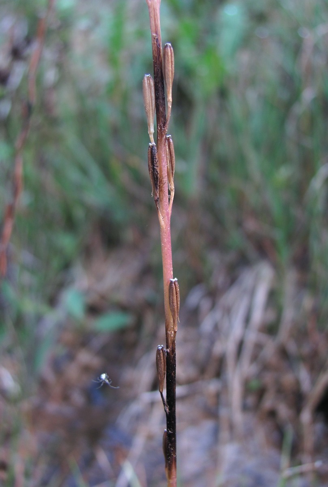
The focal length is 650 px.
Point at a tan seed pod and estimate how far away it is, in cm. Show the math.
Position in the image: (149, 103)
Endpoints: (147, 74), (152, 143)
Apparent span = √((152 − 147)² + (143 − 74)²) = 69 px
True span ≈ 1.6 cm
Depth = focal length × true span / apparent span = 650 × 1.6 / 69 = 15.1 cm
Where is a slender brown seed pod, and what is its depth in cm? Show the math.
Position in the image: (169, 73)
Endpoints: (168, 42), (168, 122)
Apparent span = 122 − 42 = 80 px
True span ≈ 1.8 cm
Depth = focal length × true span / apparent span = 650 × 1.8 / 80 = 14.6 cm
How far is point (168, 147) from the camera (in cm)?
15.2
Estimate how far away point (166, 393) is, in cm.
16.0
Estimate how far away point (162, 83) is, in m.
0.149
